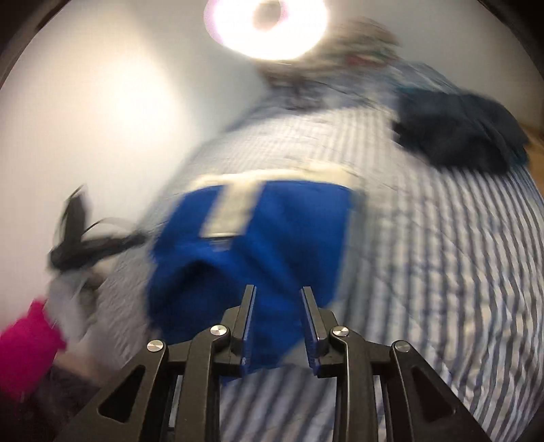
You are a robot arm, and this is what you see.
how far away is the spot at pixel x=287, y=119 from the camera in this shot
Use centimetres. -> 57.8 cm
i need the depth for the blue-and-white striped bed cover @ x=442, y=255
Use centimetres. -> 17.7 cm
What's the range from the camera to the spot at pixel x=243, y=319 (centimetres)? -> 8.4 cm
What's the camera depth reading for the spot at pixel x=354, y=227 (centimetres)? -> 25.6 cm
